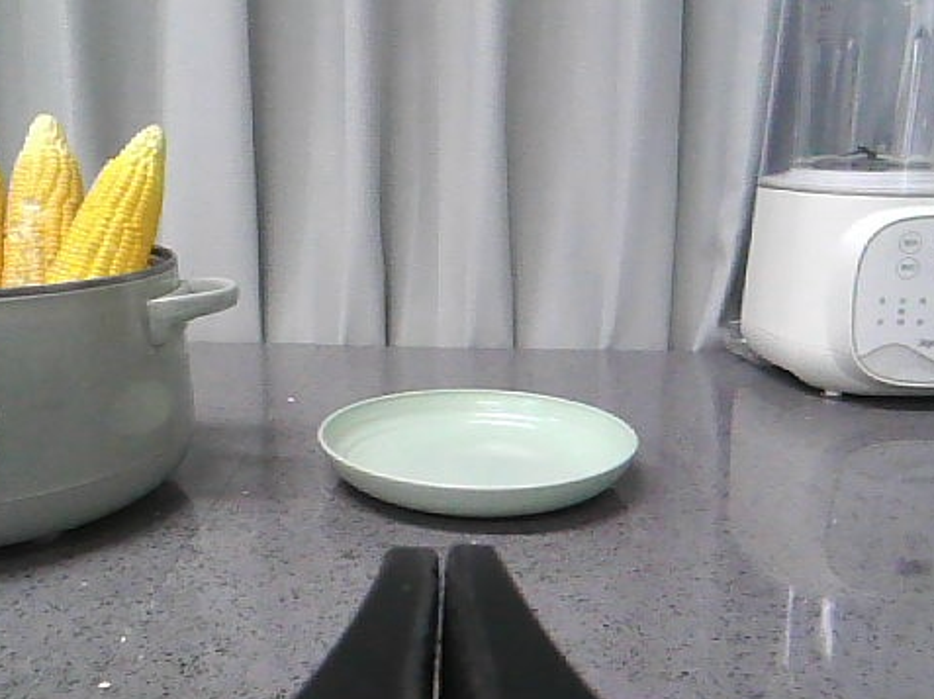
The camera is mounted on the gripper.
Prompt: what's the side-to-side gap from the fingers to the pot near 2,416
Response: left by 201mm

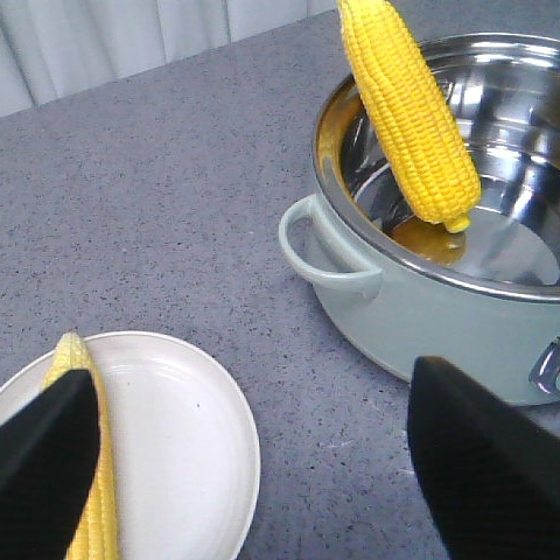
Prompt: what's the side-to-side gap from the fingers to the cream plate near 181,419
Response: left by 46mm

